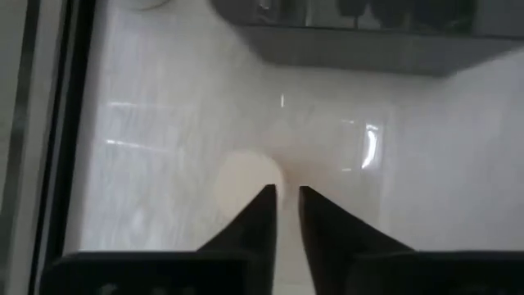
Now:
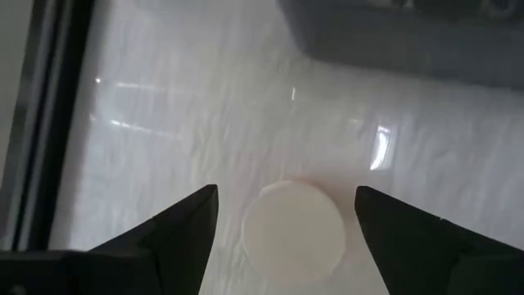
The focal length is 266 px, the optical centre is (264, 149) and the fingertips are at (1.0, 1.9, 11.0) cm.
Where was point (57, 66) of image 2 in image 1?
[65, 91]
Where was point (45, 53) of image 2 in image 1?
[54, 80]
